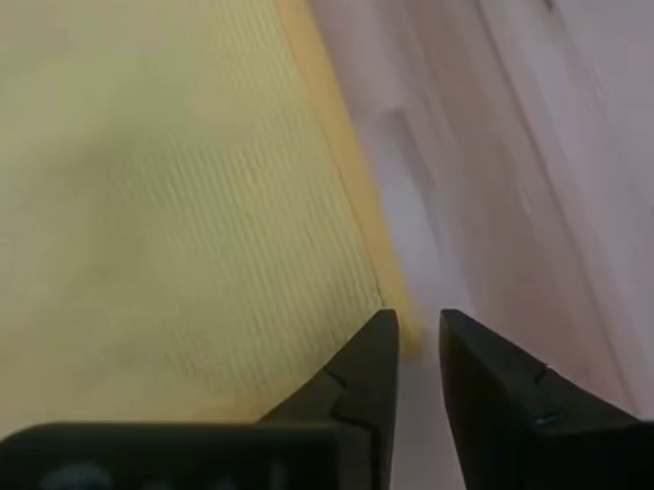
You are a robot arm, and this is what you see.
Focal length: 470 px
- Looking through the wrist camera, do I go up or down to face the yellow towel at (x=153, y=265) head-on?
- It's up.
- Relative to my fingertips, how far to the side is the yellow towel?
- It comes to 0.062 m left.
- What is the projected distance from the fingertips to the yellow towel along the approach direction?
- 0.006 m or so.
